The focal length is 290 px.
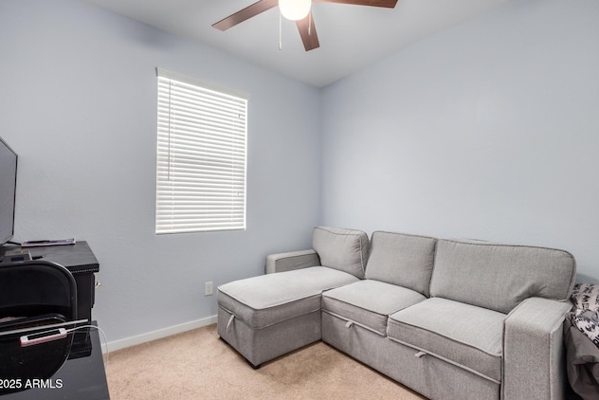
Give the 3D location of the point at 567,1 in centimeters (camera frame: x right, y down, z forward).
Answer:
(177, -131, 190)

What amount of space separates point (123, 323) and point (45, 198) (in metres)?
1.08

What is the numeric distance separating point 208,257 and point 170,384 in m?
1.08

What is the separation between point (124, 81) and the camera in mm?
2257

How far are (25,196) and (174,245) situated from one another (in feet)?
3.40

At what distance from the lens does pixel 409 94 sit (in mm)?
2760

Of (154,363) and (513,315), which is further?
(154,363)

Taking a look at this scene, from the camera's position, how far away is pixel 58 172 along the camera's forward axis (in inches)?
79.0

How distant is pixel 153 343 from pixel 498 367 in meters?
2.38

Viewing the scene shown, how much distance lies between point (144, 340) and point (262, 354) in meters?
1.04

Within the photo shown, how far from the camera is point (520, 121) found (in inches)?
82.1

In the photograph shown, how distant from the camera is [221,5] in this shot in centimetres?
211

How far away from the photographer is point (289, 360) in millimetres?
2119

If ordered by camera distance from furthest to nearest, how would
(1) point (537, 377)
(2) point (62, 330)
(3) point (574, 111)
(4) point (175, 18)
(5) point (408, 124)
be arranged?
(5) point (408, 124)
(4) point (175, 18)
(3) point (574, 111)
(1) point (537, 377)
(2) point (62, 330)

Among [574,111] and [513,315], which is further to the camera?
[574,111]

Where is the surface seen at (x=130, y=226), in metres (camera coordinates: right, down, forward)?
(-1.35, 0.21, 2.29)

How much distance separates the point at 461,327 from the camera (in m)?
1.64

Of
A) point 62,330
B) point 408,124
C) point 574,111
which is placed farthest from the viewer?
point 408,124

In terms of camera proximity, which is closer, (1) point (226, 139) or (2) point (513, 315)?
(2) point (513, 315)

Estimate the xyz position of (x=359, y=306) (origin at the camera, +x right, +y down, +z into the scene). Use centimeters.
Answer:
(43, 77, 208)

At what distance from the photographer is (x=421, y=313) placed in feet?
6.06

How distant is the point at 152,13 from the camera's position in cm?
223

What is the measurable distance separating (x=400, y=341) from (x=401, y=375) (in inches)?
8.6
